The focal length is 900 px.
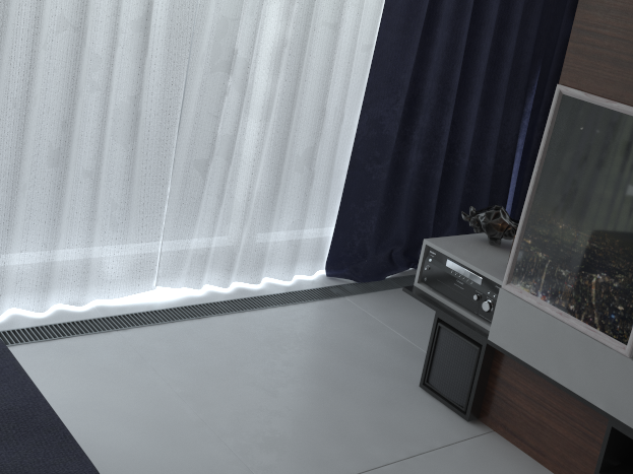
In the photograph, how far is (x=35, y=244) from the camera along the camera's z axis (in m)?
3.27

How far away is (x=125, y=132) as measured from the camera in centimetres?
329

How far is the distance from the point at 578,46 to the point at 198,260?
1.77 m

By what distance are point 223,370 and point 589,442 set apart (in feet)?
4.06

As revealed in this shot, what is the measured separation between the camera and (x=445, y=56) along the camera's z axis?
13.5 ft

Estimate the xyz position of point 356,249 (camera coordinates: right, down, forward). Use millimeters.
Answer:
(186, 54, 4242)

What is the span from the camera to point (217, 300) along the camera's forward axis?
3.75 meters

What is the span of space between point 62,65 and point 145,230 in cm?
76

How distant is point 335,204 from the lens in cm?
413

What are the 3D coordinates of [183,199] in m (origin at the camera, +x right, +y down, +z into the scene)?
(-0.53, -0.15, 3.58)

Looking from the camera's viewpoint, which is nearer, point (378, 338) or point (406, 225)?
point (378, 338)

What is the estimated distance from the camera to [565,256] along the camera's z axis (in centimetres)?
282

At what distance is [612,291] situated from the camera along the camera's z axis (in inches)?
106

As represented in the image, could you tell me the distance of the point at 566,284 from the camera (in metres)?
2.82

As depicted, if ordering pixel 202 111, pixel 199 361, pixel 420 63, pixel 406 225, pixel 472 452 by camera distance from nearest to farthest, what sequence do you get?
pixel 472 452 < pixel 199 361 < pixel 202 111 < pixel 420 63 < pixel 406 225

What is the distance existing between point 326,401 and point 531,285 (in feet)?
2.63

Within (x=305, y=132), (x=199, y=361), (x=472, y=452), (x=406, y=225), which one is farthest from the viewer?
(x=406, y=225)

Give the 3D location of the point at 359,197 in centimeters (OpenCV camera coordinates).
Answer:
(20, -18, 413)

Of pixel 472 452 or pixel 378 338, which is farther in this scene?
pixel 378 338

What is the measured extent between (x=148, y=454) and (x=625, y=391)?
1.39m

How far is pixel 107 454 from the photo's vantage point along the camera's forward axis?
266 centimetres

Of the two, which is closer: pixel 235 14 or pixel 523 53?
pixel 235 14

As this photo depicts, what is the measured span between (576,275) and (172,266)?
164cm
